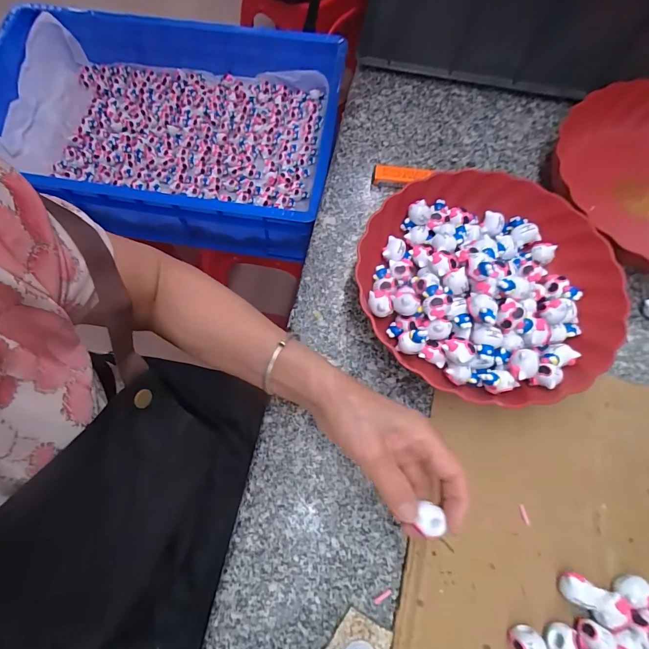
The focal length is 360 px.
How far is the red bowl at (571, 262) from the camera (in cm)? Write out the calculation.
Edge pixels: (356, 284), (626, 284)
Actual span ≈ 27.2 cm
Span in pixels = 626 − 356 = 270 px
Depth = focal length × actual span / span in pixels = 360 × 27.2 / 270 = 36.3 cm
